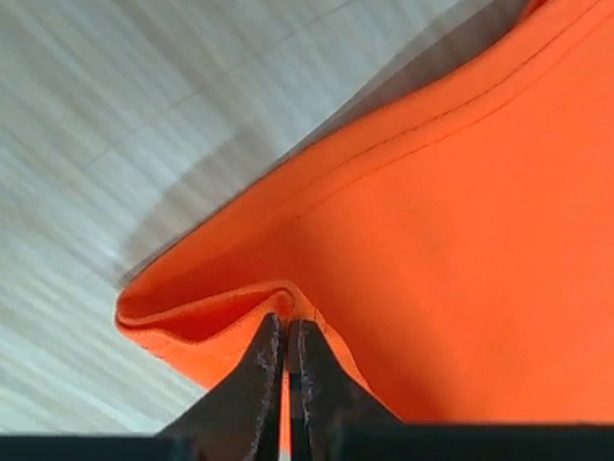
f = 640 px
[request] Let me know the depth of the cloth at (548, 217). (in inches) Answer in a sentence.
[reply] Seen from the camera, the cloth at (548, 217) lies at a depth of 8.3 inches.
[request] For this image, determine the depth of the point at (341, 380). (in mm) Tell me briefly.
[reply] The depth of the point at (341, 380) is 104 millimeters.
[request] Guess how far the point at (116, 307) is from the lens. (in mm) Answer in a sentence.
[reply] From where the picture was taken, the point at (116, 307) is about 195 millimeters away.
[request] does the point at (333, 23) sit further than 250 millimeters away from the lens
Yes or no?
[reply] no
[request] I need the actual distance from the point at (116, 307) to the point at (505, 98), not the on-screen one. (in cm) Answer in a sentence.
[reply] The vector from the point at (116, 307) to the point at (505, 98) has a length of 13.1 centimeters.
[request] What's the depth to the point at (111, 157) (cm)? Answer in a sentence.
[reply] The estimated depth of the point at (111, 157) from the camera is 17.5 centimeters.
